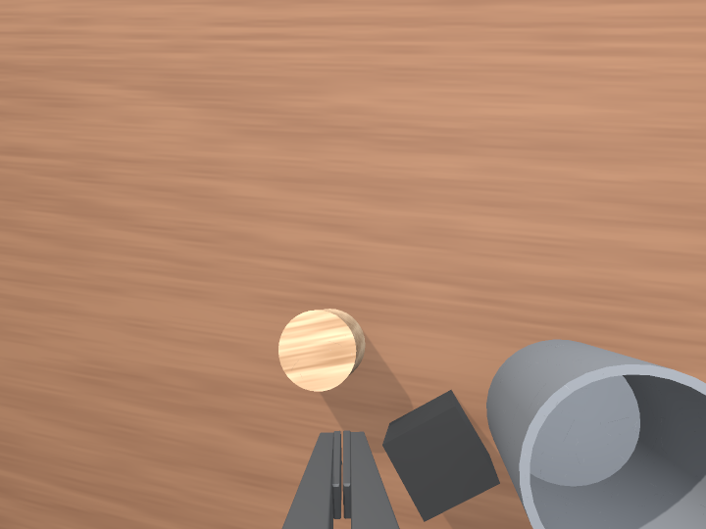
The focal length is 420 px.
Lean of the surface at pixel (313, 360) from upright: 90 deg
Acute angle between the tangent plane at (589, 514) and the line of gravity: 0 deg
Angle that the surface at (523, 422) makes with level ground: 90 deg
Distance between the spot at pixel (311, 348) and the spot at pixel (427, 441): 0.064 metres
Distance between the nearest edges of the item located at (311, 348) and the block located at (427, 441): 0.031 metres
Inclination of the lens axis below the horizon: 79 deg
